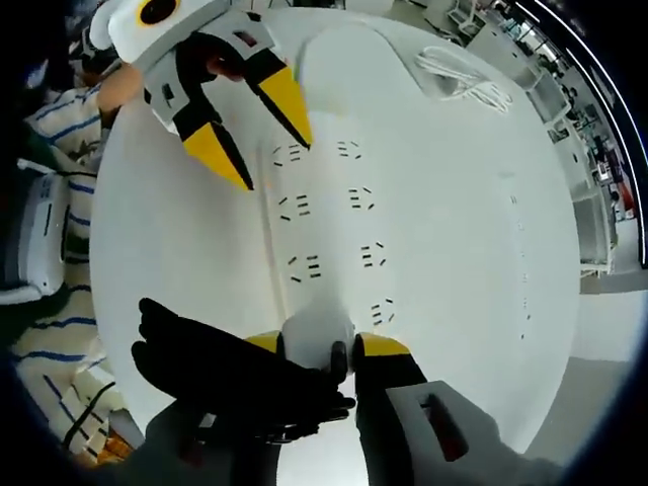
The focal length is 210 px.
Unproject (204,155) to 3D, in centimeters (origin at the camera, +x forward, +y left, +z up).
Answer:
(10.2, 6.7, 5.0)

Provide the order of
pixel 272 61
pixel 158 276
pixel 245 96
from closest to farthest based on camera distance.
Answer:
1. pixel 272 61
2. pixel 158 276
3. pixel 245 96

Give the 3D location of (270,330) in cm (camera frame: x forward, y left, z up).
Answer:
(16.8, 4.3, -7.4)

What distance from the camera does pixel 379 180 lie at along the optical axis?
0.642ft

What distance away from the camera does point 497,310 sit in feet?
0.66

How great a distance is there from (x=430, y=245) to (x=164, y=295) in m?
0.26

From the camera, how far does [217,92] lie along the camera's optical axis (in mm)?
187

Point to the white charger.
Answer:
[316,333]

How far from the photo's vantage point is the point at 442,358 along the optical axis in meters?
0.18

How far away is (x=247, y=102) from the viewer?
192mm

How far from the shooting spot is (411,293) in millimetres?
188

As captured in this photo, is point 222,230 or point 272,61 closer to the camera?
point 272,61

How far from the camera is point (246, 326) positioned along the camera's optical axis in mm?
164

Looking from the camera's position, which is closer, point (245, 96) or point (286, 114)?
point (286, 114)

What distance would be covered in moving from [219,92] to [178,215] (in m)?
0.15

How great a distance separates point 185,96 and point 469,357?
1.167 ft

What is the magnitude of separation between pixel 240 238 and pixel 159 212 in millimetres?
89

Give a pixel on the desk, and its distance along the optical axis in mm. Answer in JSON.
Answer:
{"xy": [457, 253], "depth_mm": 202}

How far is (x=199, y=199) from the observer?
0.17m
